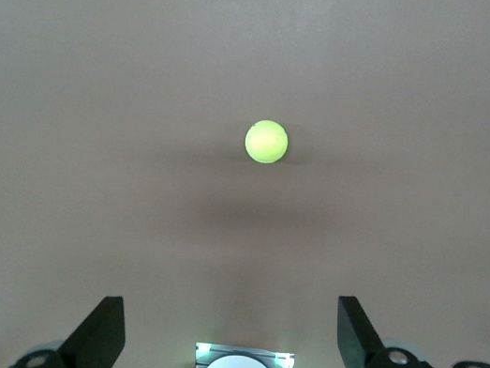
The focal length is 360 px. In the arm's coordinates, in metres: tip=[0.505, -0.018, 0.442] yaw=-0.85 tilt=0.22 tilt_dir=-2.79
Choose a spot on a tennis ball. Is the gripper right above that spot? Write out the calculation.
Tennis ball: at (266, 143)
Where the gripper would land: (268, 130)
Gap right in the image: about -0.003 m
Gap up in the image: about -0.019 m
Image right, in the arm's axes = (cos(yaw), sin(yaw)) = (cos(-0.85), sin(-0.85)) = (0.660, -0.751)
Image up, in the arm's axes = (-sin(yaw), cos(yaw)) = (0.751, 0.660)
Move = gap right * image right + gap up * image up = -0.003 * (0.660, -0.751) + (-0.019) * (0.751, 0.660) = (-0.016, -0.010) m
Target = tip + move = (0.505, -0.018) + (-0.016, -0.010) = (0.489, -0.028) m
Length of the move = sqrt((-0.016)^2 + (-0.010)^2) = 0.019 m
Lined up (within 0.02 m)? 0.019 < 0.02, so yes
